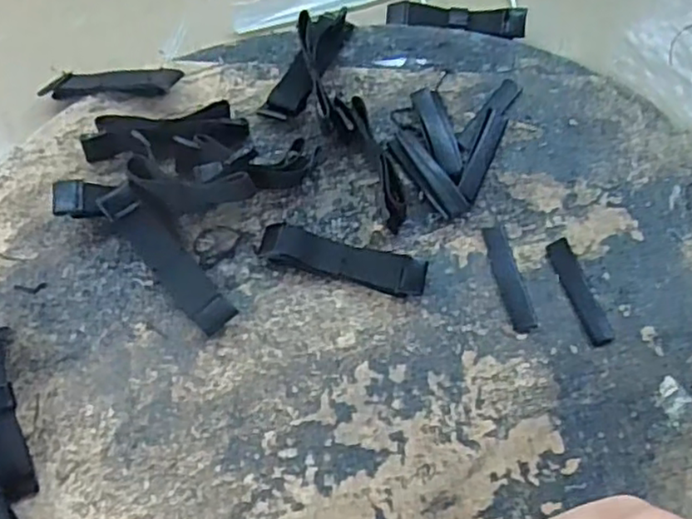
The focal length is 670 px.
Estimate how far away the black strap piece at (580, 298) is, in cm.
27.9
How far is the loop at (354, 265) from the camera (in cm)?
27.7
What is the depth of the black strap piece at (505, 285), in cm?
28.1
